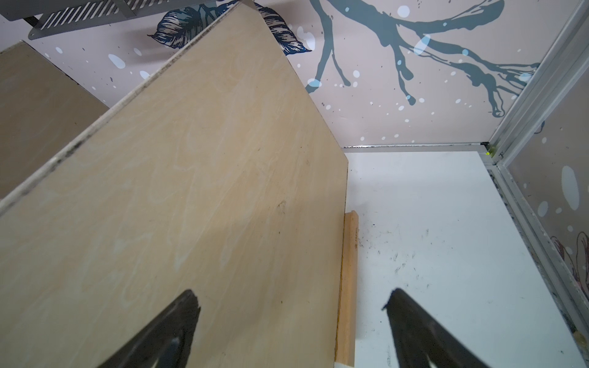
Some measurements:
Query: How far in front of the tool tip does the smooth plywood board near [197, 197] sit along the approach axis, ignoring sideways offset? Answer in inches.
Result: 2.5
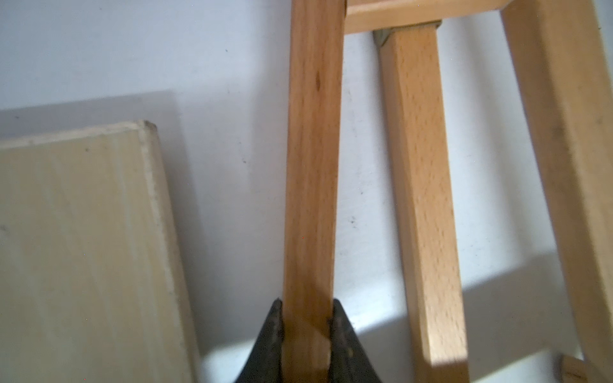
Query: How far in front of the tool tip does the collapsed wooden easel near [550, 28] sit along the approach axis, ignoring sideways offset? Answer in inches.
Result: 1.7
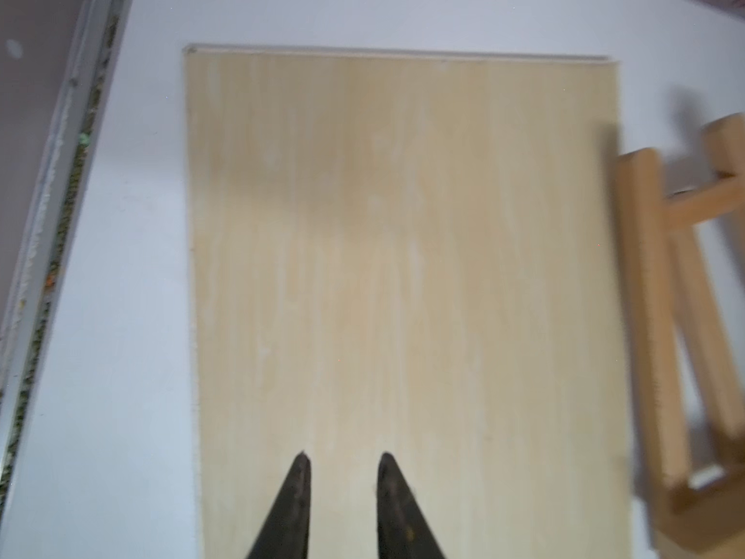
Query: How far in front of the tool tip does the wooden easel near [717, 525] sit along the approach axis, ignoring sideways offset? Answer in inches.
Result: 2.2
